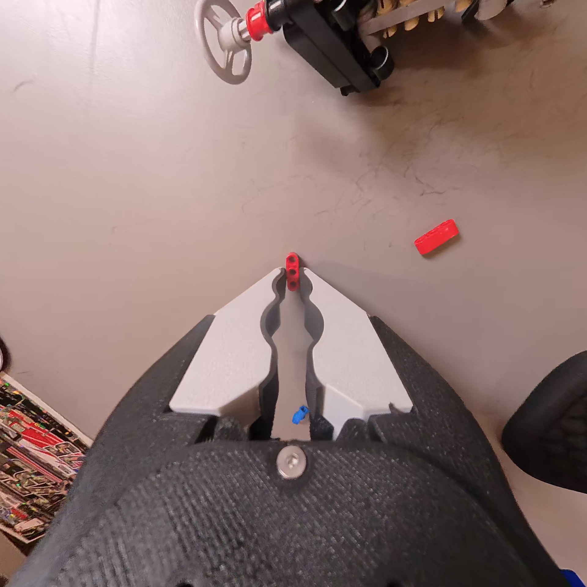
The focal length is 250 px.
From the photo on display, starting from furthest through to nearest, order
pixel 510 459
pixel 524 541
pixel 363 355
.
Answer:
1. pixel 510 459
2. pixel 363 355
3. pixel 524 541

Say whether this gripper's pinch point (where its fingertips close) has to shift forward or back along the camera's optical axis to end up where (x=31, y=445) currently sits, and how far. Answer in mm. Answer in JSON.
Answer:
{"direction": "forward", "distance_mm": 71}

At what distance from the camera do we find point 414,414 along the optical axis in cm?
6.3

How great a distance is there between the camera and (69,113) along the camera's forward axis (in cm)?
13.0

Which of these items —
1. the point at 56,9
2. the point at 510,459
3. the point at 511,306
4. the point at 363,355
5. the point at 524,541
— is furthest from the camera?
the point at 510,459

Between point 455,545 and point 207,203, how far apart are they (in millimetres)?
160

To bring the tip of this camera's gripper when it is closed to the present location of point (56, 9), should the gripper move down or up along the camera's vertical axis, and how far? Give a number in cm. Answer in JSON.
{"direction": "up", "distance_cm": 11.8}

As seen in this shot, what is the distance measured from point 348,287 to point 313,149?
83 mm

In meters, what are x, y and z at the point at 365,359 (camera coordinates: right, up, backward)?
(0.023, -0.021, -0.078)

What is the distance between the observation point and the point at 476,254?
150mm

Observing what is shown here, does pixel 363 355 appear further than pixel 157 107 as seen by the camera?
No

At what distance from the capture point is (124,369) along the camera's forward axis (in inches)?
7.48

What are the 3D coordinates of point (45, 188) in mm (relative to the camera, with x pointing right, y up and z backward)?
(-145, 61, -144)

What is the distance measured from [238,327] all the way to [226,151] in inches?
3.99

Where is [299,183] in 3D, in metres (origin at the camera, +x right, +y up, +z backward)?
(0.003, 0.062, -0.139)

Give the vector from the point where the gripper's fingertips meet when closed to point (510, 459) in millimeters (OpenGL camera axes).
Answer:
(187, -158, -60)

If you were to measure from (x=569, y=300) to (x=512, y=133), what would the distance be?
11.3 centimetres

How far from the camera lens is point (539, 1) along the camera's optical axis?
0.352ft

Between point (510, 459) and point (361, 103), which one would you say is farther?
point (510, 459)

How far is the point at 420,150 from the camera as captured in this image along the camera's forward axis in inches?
5.17

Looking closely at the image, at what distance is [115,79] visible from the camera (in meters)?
0.124

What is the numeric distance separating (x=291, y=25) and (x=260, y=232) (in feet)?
0.290

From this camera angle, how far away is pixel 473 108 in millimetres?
124

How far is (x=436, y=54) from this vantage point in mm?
116

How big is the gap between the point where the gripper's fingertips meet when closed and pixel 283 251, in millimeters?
13

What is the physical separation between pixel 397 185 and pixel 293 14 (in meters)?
0.091

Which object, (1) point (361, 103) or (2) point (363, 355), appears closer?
(2) point (363, 355)
